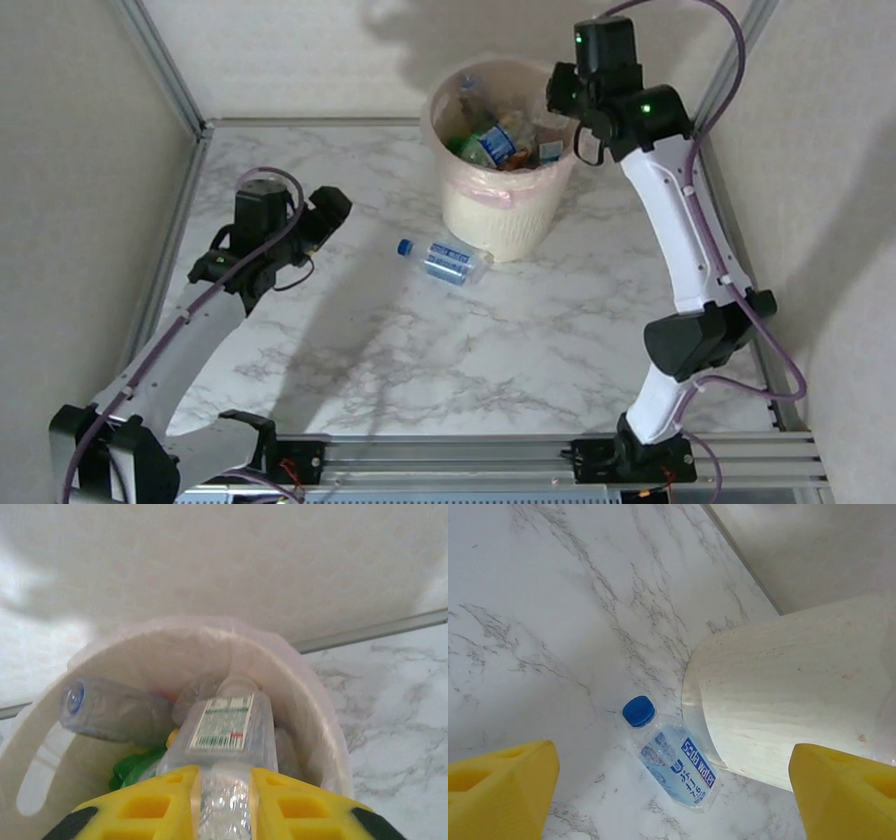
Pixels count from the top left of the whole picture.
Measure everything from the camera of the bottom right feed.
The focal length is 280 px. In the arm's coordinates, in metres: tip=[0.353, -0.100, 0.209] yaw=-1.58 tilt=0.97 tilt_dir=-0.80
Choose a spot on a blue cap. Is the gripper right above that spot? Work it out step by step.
Blue cap: pixel (638, 711)
Going straight down, the gripper lands at: (507, 720)
Error right in the image ≈ 0.112 m
Error up in the image ≈ 0.007 m
Image right, in the arm's axes = (cos(yaw), sin(yaw)) = (cos(-1.58), sin(-1.58)) = (-0.009, -1.000)
Image up, in the arm's axes = (-sin(yaw), cos(yaw)) = (1.000, -0.009)
Move = error right × image right + error up × image up = 0.112 × (-0.009, -1.000) + 0.007 × (1.000, -0.009) = (0.006, -0.112) m
Target = tip + move = (0.353, -0.100) + (0.006, -0.112) = (0.359, -0.212) m
Distance to move = √(0.006² + (-0.112)²) = 0.112 m
Lined up (within 0.02 m)? 0.112 ≥ 0.02, so no
